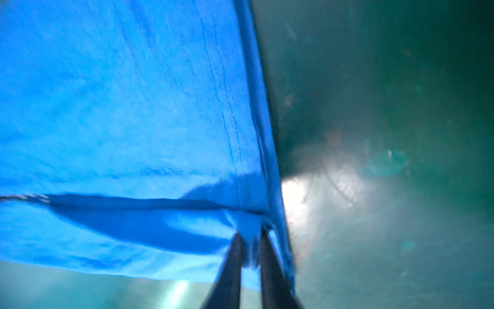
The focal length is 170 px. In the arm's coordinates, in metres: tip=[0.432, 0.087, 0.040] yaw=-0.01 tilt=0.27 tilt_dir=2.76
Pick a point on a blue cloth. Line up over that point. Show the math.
Blue cloth: pixel (136, 129)
Where the gripper would land: (251, 221)
Offset right in the picture ≈ -0.077 m
Offset up in the picture ≈ 0.051 m
Picture right, in the arm's axes = (cos(yaw), sin(yaw)) = (cos(-0.01), sin(-0.01)) = (1.000, -0.010)
Picture up, in the arm's axes = (-sin(yaw), cos(yaw)) = (0.010, 1.000)
Move = offset right × picture right + offset up × picture up = -0.077 × (1.000, -0.010) + 0.051 × (0.010, 1.000) = (-0.076, 0.052) m
Target = tip + move = (0.432, 0.087) + (-0.076, 0.052) = (0.356, 0.139) m
Length of the move = √((-0.076)² + 0.052²) = 0.092 m
Lined up before moving (within 0.02 m)? 0.092 ≥ 0.02, so no
